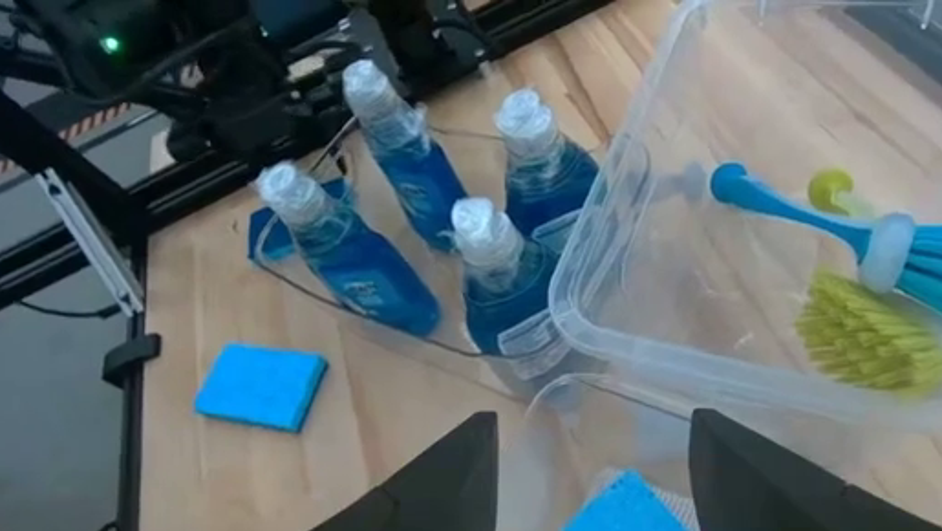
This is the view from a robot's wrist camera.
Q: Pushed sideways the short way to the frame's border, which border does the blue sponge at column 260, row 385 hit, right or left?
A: Left.
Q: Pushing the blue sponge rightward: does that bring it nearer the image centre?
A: Yes.
